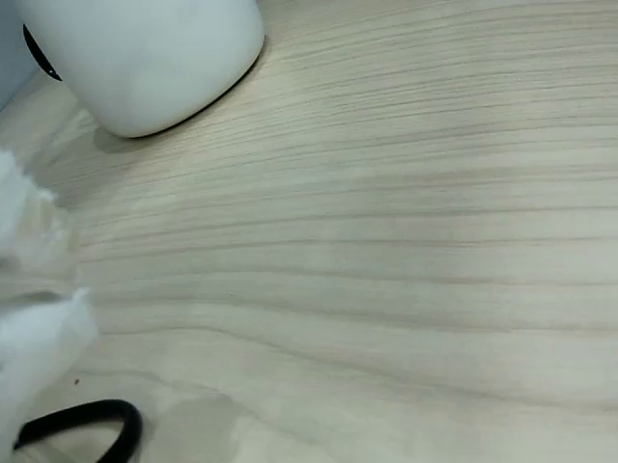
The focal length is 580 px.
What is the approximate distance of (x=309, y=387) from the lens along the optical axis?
100mm

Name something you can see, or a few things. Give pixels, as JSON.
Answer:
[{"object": "cable", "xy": [92, 419]}]

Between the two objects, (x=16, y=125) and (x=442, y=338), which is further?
(x=16, y=125)

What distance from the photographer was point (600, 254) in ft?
0.302

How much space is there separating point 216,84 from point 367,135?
0.073m

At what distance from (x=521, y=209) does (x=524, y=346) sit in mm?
31

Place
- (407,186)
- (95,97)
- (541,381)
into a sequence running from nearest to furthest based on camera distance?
(541,381)
(407,186)
(95,97)

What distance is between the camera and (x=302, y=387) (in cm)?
10.0

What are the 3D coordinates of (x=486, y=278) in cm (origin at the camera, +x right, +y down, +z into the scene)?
(2.7, 0.6, 10.0)

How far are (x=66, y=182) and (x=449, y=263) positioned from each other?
0.177 meters

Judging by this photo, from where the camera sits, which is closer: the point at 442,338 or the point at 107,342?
the point at 442,338

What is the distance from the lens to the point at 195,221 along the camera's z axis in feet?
0.495

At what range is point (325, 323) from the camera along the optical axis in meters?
0.108

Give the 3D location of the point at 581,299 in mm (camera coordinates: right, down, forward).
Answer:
(41, 9, 88)

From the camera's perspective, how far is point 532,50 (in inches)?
5.64

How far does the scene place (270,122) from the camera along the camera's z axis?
171mm

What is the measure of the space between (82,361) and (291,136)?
85 millimetres

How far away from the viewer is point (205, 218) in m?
0.150
